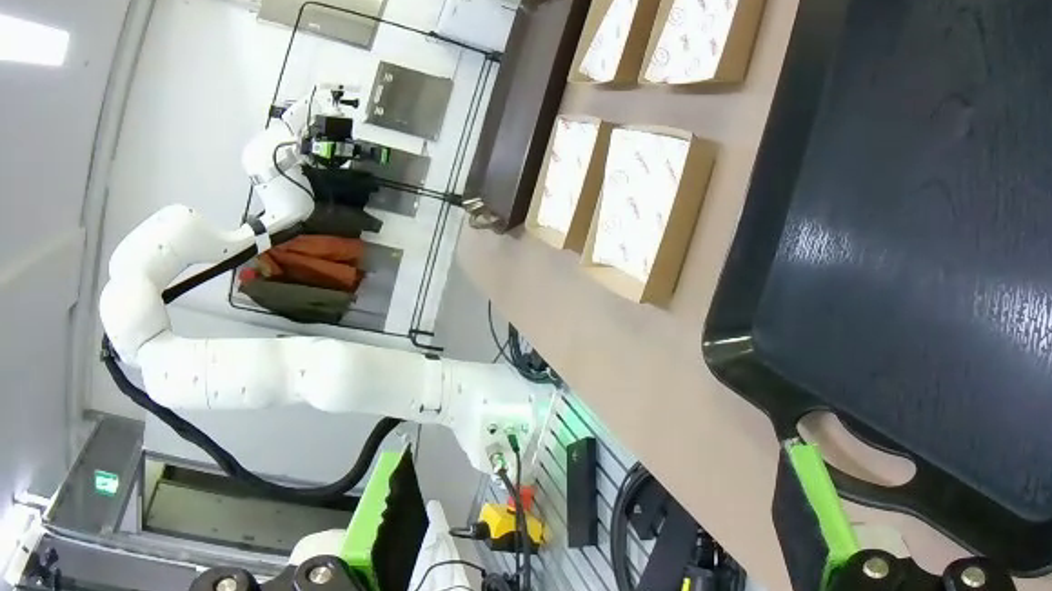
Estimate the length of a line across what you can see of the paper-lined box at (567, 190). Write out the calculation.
Physical span ≈ 14.7 cm
Endpoints: (552, 244), (589, 118)
Span in the image = √((589 - 552)² + (244 - 118)²) = 131 px
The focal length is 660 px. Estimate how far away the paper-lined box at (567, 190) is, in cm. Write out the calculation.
Depth = focal length × physical span / span in the image = 660 × 14.7 / 131 = 74.1 cm
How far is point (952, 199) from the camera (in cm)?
30.8
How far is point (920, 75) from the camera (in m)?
0.34
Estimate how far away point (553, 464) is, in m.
0.98
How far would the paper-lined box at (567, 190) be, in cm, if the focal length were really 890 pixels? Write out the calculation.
Depth = focal length × physical span / span in the image = 890 × 14.7 / 131 = 99.9 cm
